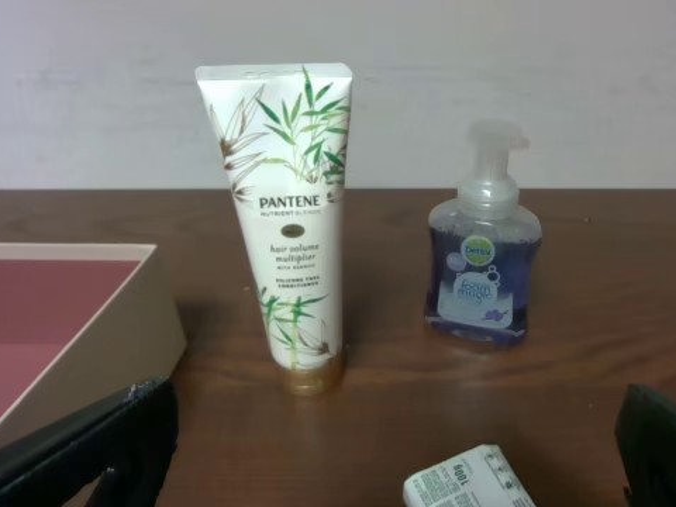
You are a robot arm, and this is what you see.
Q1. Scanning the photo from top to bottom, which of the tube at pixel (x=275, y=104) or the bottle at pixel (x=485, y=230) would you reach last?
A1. the bottle

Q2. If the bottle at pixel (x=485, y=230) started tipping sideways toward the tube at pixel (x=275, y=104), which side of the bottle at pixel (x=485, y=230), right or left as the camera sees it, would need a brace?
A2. left

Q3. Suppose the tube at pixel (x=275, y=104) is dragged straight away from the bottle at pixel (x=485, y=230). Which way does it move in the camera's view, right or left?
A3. left

